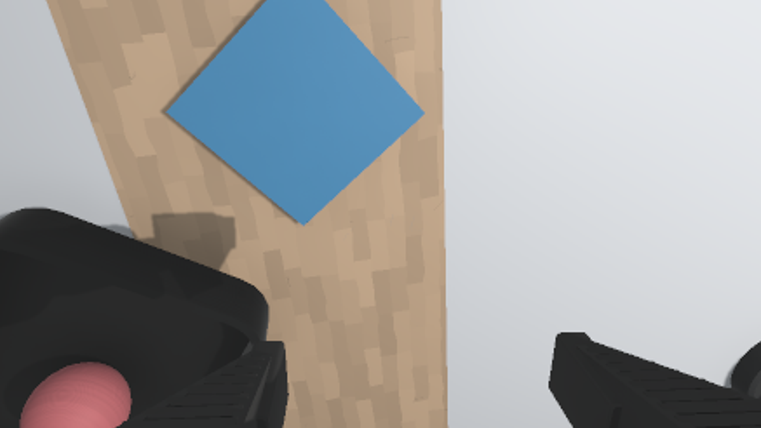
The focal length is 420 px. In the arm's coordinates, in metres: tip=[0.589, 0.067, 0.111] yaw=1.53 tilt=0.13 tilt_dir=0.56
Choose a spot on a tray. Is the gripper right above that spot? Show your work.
Tray: at (53, 327)
Going straight down, the gripper lands at: (360, 165)
Error right in the picture: about -0.220 m
Error up in the picture: about -0.114 m
Picture right, in the arm's axes = (cos(yaw), sin(yaw)) = (cos(1.53), sin(1.53)) = (0.041, 0.999)
Picture up, in the arm's axes = (-sin(yaw), cos(yaw)) = (-0.999, 0.041)
Move = error right * picture right + error up * picture up = -0.220 * (0.041, 0.999) + (-0.114) * (-0.999, 0.041) = (0.105, -0.224) m
Target = tip + move = (0.589, 0.067) + (0.105, -0.224) = (0.694, -0.157) m
Length of the move = sqrt(0.105^2 + (-0.224)^2) = 0.247 m
Lined up (within 0.02 m)? 0.247 >= 0.02, so no
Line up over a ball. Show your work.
Ball: at (74, 409)
Going straight down, the gripper lands at: (360, 165)
Error right in the picture: about -0.187 m
Error up in the picture: about -0.139 m
Picture right, in the arm's axes = (cos(yaw), sin(yaw)) = (cos(1.53), sin(1.53)) = (0.041, 0.999)
Picture up, in the arm's axes = (-sin(yaw), cos(yaw)) = (-0.999, 0.041)
Move = error right * picture right + error up * picture up = -0.187 * (0.041, 0.999) + (-0.139) * (-0.999, 0.041) = (0.131, -0.193) m
Target = tip + move = (0.589, 0.067) + (0.131, -0.193) = (0.720, -0.126) m
Length of the move = sqrt(0.131^2 + (-0.193)^2) = 0.233 m
Already lined up (within 0.02 m)? 0.233 >= 0.02, so no
